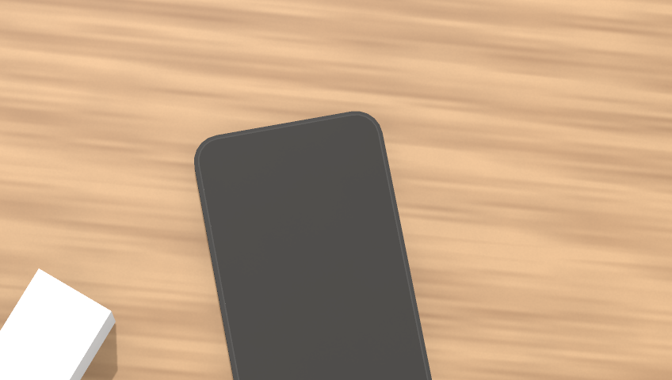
[INFO] the surface at (620, 237) distance to camera: 798 mm
[INFO] the surface at (125, 222) to the surface at (620, 237) dist: 191 mm
[INFO] sensor-to-surface at (365, 202) distance: 786 mm
[INFO] Euclidean the surface at (478, 355)–the surface at (14, 335): 176 mm
